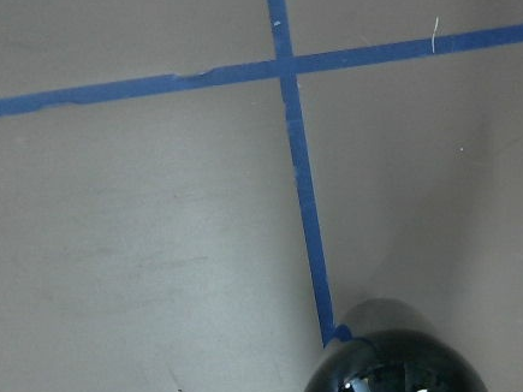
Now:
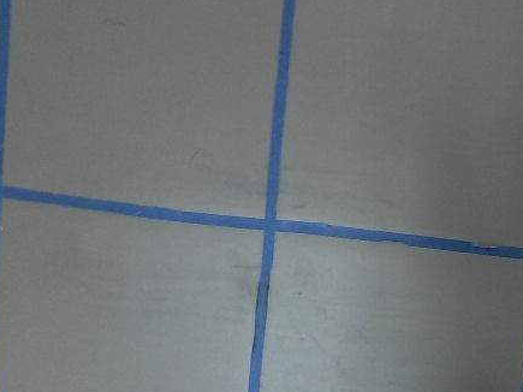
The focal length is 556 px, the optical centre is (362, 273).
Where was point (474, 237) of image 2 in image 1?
[171, 66]
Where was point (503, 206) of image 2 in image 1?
[196, 6]
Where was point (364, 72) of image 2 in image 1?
out of view
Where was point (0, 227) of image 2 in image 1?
out of view
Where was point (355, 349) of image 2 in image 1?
[66, 273]
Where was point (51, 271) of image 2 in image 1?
out of view
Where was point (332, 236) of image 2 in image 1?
out of view
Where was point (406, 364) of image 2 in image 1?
[145, 274]
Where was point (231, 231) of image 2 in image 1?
out of view
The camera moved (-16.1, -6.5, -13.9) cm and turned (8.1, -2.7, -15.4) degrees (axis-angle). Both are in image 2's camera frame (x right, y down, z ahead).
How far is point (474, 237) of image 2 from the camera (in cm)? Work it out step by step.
Same point in image 1: (171, 66)
Lens distortion: small
With the camera's turn undone = (171, 66) rotated by (-8.1, 2.7, 15.4) degrees = (255, 116)
Parallax in x = 255 - 474 = -219 px
Pixels from centre = 255 - 362 = -107 px
Depth = (focal length * move right - pixels from centre * move ahead) / parallax = (556 * (-16.1) - (-107) * (-13.9)) / (-219) = (-8951.6 - 1487.3) / (-219) = -10438.9 / (-219) = 47.7 cm
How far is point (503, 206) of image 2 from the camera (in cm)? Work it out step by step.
Same point in image 1: (196, 6)
Lens distortion: small
With the camera's turn undone = (196, 6) rotated by (-8.1, 2.7, 15.4) degrees = (294, 70)
Parallax in x = 294 - 503 = -209 px
Pixels from centre = 294 - 362 = -68 px
Depth = (focal length * move right - pixels from centre * move ahead) / parallax = (556 * (-16.1) - (-68) * (-13.9)) / (-209) = (-8951.6 - 945.2) / (-209) = -9896.8 / (-209) = 47.4 cm
